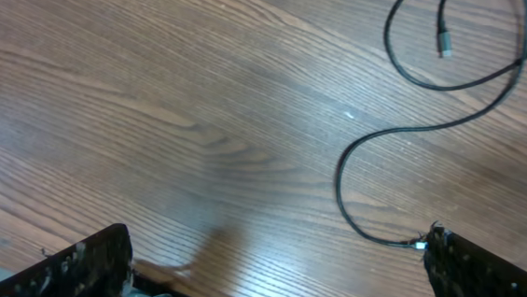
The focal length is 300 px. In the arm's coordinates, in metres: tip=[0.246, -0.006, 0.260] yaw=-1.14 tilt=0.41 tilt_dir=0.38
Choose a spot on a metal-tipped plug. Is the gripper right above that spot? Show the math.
Metal-tipped plug: pixel (444, 43)
Where the gripper would land: (274, 151)
Gap right in the picture ≈ 0.194 m
Gap up in the picture ≈ 0.129 m
Picture right, in the arm's axes = (cos(yaw), sin(yaw)) = (cos(-1.14), sin(-1.14)) = (0.418, -0.909)
Picture up, in the arm's axes = (-sin(yaw), cos(yaw)) = (0.909, 0.418)
Move = gap right * picture right + gap up * picture up = 0.194 * (0.418, -0.909) + 0.129 * (0.909, 0.418) = (0.198, -0.122) m
Target = tip + move = (0.246, -0.006) + (0.198, -0.122) = (0.444, -0.128) m
Length of the move = sqrt(0.198^2 + (-0.122)^2) = 0.233 m
Lined up (within 0.02 m)? 0.233 >= 0.02, so no
